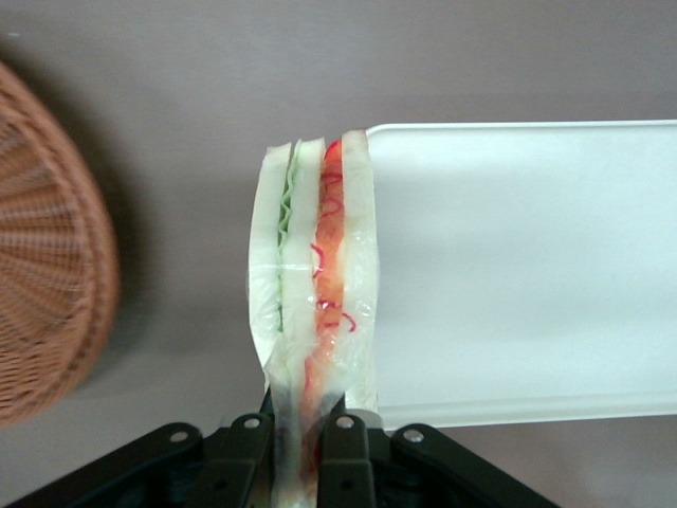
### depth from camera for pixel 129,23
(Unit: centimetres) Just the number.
26.7

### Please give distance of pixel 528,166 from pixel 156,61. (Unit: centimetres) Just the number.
27.7

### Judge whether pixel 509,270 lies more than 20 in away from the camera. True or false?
false

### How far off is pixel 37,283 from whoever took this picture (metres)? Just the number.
0.307

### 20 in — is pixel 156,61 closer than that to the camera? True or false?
true

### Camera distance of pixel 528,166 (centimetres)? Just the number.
31.1

